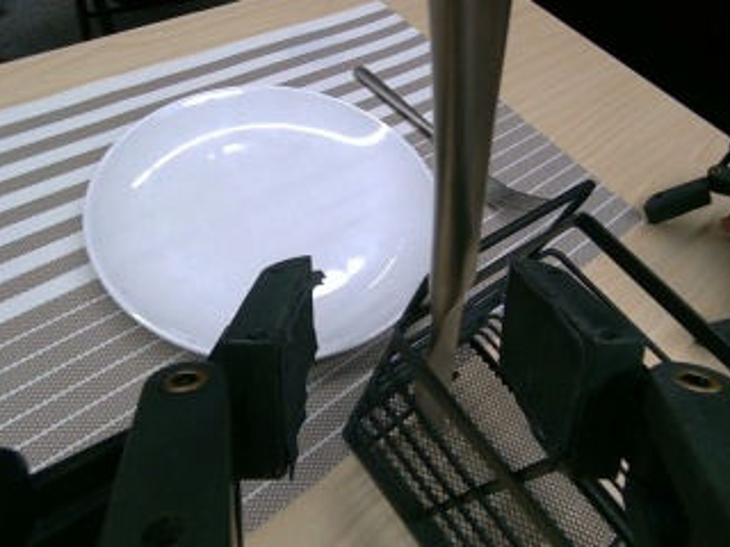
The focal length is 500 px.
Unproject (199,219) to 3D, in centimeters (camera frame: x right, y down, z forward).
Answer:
(-9.5, -3.1, 28.6)

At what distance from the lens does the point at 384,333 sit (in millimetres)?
270

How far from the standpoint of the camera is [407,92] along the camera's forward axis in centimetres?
38.4

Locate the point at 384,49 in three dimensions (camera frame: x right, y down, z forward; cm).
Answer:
(1.6, -18.8, 41.2)

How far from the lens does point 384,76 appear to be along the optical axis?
15.43 inches

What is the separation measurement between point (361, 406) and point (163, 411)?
6.01 inches

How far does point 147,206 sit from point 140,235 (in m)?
0.021

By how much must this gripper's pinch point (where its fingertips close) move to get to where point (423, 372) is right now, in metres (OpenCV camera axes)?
(0.004, 0.017, 0.007)

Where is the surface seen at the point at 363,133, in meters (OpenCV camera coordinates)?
(-0.001, -0.094, 0.333)

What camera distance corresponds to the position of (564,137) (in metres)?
0.385

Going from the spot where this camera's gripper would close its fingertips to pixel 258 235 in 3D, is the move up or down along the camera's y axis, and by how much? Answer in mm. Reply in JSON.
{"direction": "up", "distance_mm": 29}

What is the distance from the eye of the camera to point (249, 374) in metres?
0.076

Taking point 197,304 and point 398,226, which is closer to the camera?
point 197,304

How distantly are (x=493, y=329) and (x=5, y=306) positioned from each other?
0.253m

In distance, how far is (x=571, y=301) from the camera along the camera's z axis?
8.3cm

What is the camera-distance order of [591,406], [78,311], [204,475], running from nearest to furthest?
[204,475], [591,406], [78,311]

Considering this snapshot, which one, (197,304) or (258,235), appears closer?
(197,304)

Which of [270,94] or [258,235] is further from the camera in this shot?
[270,94]

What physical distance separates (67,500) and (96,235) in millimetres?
225

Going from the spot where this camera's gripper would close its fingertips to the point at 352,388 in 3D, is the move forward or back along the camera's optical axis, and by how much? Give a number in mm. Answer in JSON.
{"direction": "forward", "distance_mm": 137}

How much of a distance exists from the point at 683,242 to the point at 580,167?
88mm

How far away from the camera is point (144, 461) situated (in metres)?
0.056

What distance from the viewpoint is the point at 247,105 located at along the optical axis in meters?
0.329

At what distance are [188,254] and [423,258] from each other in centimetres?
13.1

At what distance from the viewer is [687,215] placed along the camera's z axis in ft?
1.178

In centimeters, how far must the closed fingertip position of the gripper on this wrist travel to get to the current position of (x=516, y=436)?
16.8

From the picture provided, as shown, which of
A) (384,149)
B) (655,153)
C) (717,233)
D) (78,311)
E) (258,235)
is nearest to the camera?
(78,311)
